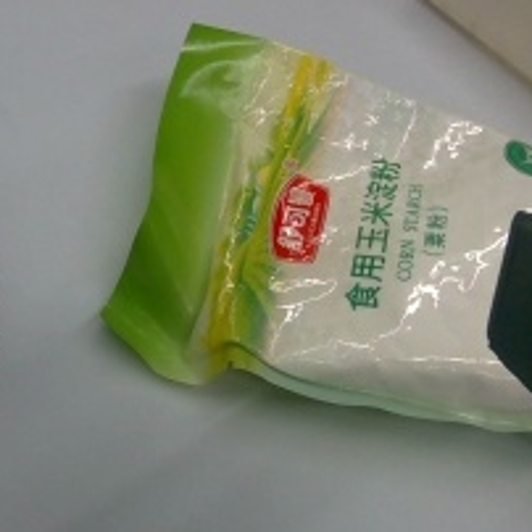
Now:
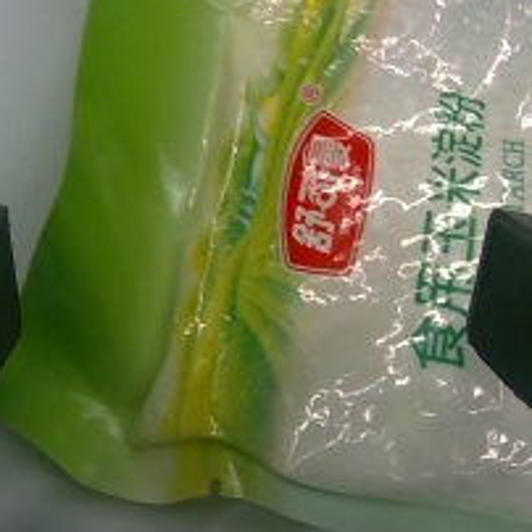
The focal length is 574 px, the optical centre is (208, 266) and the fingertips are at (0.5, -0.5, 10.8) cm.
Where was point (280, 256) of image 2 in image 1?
[269, 251]
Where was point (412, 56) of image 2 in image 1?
[353, 140]
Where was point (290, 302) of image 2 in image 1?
[274, 276]
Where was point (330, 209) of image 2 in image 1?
[301, 227]
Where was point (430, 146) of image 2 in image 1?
[364, 190]
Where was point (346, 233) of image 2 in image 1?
[310, 239]
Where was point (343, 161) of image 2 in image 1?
[309, 201]
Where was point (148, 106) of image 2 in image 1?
[193, 172]
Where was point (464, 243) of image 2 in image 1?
[381, 243]
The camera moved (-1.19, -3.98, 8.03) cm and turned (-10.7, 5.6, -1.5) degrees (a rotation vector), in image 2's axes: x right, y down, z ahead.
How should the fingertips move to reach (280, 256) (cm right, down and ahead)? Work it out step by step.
In image 1: (269, 251)
Lens distortion: small
Corrected for the turn = (269, 251) rotated by (10.7, -5.6, 1.5) degrees = (215, 143)
Parallax in y = 143 - 256 = -113 px
Pixels from centre = 143 - 266 = -123 px
Depth = (focal length · move down - pixels from centre · move ahead) / parallax = (574 · (-3.98) - (-123) · 8.03) / (-113) = (-2284.52 - (-987.69)) / (-113) = -1296.83 / (-113) = 11.5 cm
Right of the camera = (x - centre x) · depth / focal length = (280 - 208) · 11.5 / 574 = 1.4 cm
Down from the camera = (y - centre y) · depth / focal length = (256 - 266) · 11.5 / 574 = -0.2 cm
Offset = (right, down, depth) - fingertips = (1.4, -0.2, 11.5) - (0.5, -0.5, 10.8) = (0.9, 0.3, 0.7) cm
Between the fingers? maybe
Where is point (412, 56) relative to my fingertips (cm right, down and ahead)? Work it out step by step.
In image 1: (353, 140)
Lens distortion: small
Corrected for the turn = (353, 140) rotated by (10.7, -5.6, 1.5) degrees = (306, 29)
Parallax in x = 306 - 412 = -106 px
Pixels from centre = 306 - 208 = 98 px
Depth = (focal length · move right - pixels from centre · move ahead) / parallax = (574 · (-1.19) - 98 · 8.03) / (-106) = (-683.06 - 786.94) / (-106) = -1470 / (-106) = 13.9 cm
Right of the camera = (x - centre x) · depth / focal length = (412 - 208) · 13.9 / 574 = 4.9 cm
Down from the camera = (y - centre y) · depth / focal length = (56 - 266) · 13.9 / 574 = -5.1 cm
Offset = (right, down, depth) - fingertips = (4.9, -5.1, 13.9) - (0.5, -0.5, 10.8) = (4.4, -4.6, 3.1) cm
Between the fingers? no
